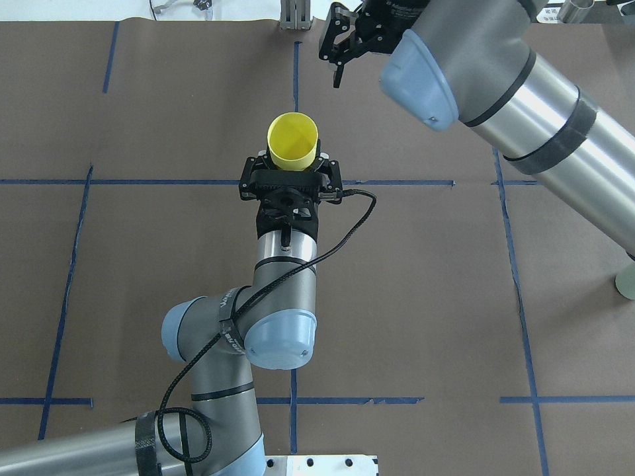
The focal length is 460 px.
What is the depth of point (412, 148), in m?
0.927
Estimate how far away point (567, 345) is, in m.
0.793
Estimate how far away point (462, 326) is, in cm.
80.0
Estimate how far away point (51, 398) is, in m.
0.757
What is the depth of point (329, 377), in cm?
76.8
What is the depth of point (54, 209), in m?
0.872
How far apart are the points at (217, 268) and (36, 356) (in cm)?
33.2
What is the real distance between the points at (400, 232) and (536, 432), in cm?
39.5
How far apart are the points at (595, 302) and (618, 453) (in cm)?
24.4
